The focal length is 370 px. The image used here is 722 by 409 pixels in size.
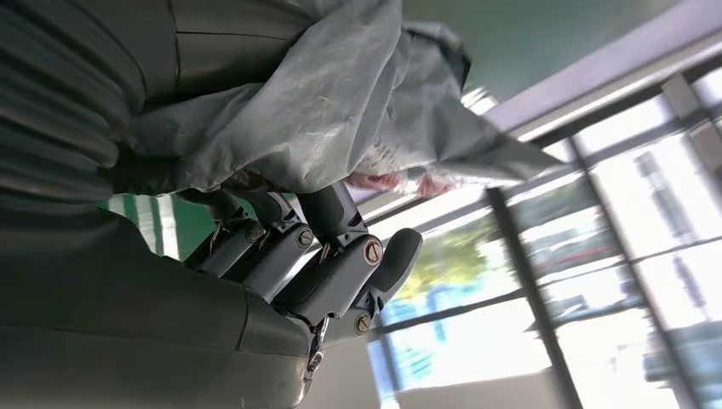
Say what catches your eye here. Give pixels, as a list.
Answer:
- package [323, 112]

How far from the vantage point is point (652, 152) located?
241.9 cm

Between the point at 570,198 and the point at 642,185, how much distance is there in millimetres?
428

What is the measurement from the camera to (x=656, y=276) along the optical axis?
2.34 m

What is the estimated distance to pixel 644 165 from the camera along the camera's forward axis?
7.992 ft

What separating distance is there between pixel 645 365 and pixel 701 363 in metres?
0.27

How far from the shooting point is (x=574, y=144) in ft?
8.73

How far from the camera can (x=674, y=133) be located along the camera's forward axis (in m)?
2.37

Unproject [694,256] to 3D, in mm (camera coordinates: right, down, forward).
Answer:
(2077, 292, 2256)

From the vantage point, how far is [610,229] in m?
2.50

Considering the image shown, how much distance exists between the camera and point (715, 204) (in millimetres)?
2232

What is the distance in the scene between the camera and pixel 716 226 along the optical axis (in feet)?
7.29

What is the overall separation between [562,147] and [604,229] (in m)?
0.65

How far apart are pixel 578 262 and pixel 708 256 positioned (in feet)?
2.27

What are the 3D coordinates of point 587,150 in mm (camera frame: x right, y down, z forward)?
(1635, -422, 2613)
